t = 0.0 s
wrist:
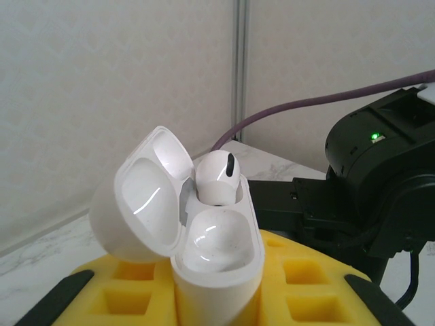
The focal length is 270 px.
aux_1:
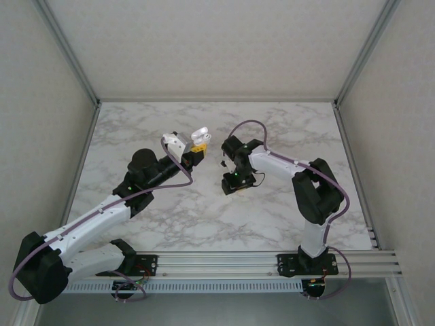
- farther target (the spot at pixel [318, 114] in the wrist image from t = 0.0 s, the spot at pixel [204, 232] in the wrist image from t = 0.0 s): the spot at pixel [318, 114] in the wrist image from t = 0.0 s
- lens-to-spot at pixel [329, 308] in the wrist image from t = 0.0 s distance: 6.0cm
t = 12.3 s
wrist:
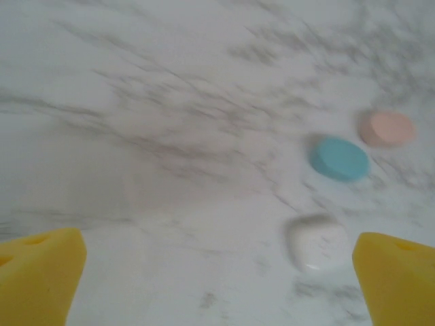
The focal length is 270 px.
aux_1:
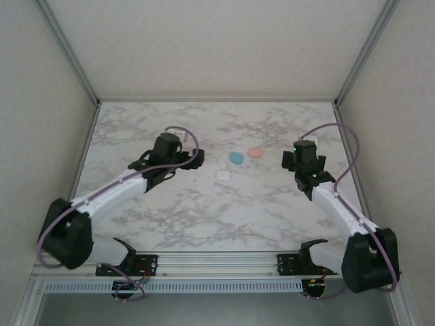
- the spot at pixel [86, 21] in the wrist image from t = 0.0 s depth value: 47.0cm
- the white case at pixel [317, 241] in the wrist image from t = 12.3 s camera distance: 26.3cm
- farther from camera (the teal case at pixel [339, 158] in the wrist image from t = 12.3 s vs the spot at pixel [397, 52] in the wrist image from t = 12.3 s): the spot at pixel [397, 52] in the wrist image from t = 12.3 s
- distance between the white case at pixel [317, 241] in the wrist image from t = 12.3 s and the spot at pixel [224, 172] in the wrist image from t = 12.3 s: 11.6cm
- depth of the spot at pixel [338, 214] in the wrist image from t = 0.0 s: 18.0cm
